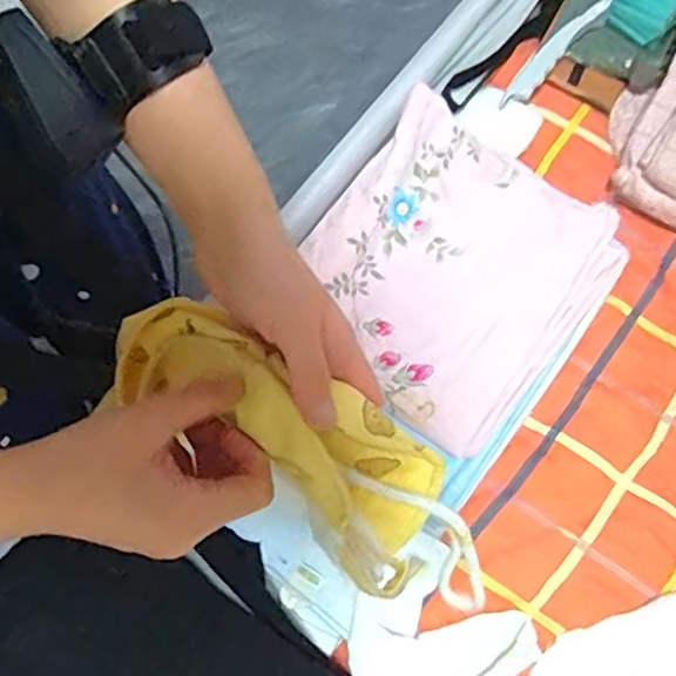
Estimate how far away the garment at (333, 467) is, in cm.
39.0
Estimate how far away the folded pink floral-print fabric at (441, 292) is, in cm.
67.4
